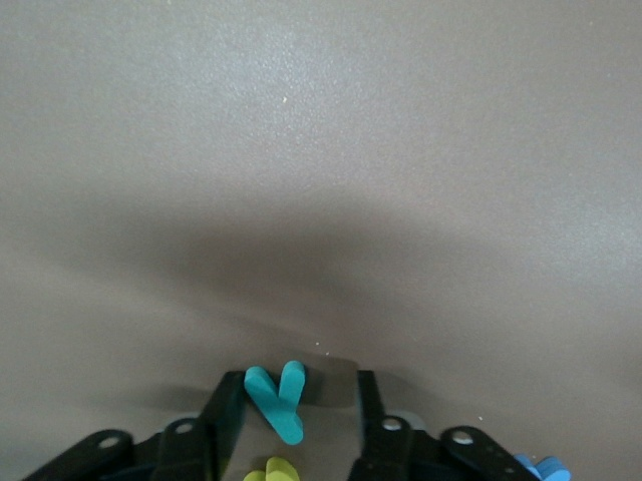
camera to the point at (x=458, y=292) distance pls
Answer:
About 0.156 m from the camera.
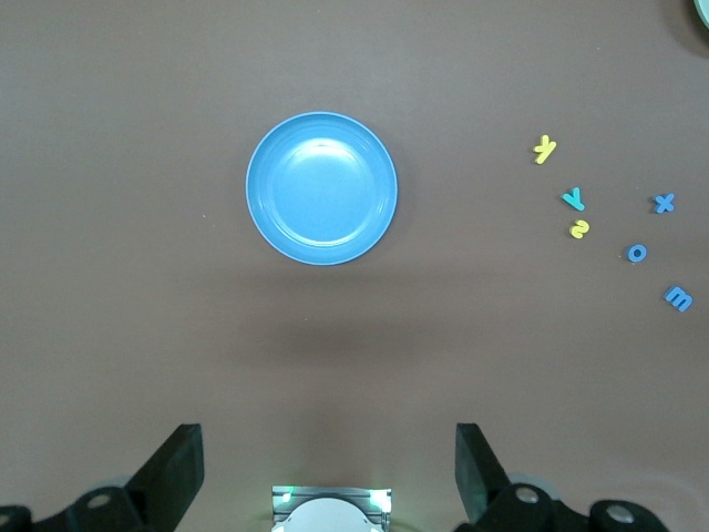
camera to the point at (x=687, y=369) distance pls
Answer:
About 0.648 m from the camera.
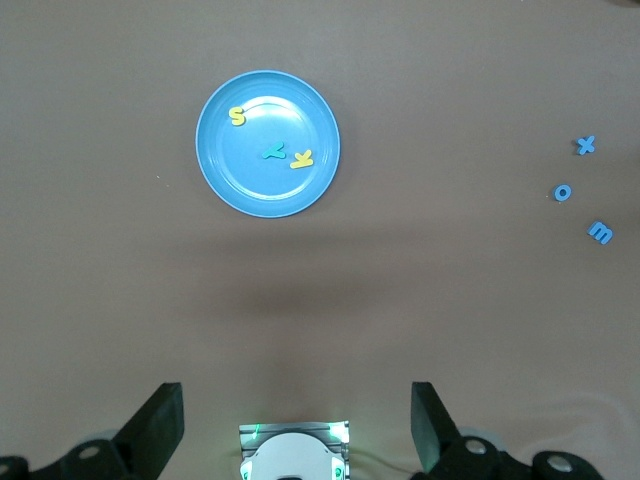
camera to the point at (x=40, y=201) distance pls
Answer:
About 0.560 m from the camera.
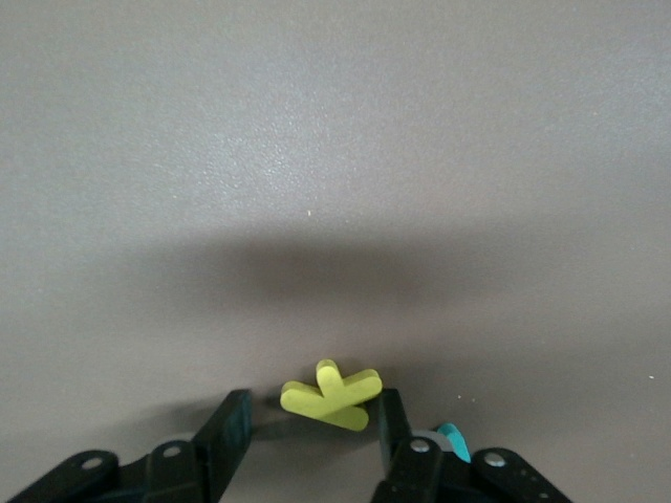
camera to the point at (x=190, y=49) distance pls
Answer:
About 0.136 m from the camera.
